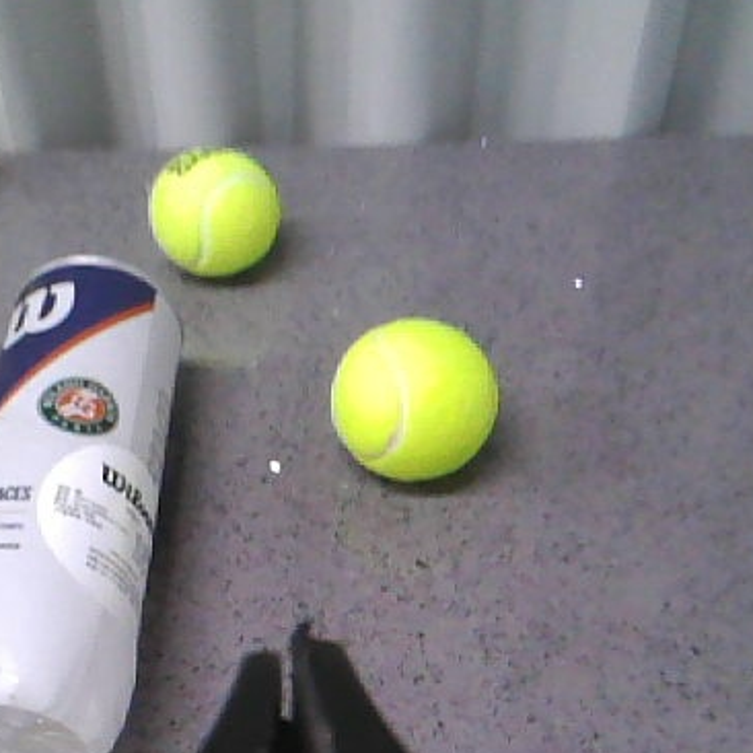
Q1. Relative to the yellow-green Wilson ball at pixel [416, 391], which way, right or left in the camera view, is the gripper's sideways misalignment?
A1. left

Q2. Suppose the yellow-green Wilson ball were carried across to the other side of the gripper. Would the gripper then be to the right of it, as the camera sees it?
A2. yes

